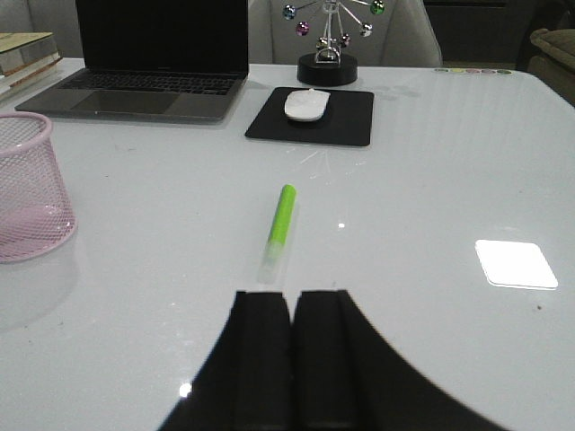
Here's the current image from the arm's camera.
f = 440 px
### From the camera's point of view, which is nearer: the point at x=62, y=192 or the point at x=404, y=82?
the point at x=62, y=192

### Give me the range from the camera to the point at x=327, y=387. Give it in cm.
approx. 8 cm

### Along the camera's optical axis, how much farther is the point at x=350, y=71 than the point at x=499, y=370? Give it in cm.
approx. 48 cm

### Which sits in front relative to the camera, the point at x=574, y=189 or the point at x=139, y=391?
the point at x=139, y=391

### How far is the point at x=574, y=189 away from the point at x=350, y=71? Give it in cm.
approx. 41 cm

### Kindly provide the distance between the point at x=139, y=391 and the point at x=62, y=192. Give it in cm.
approx. 20 cm

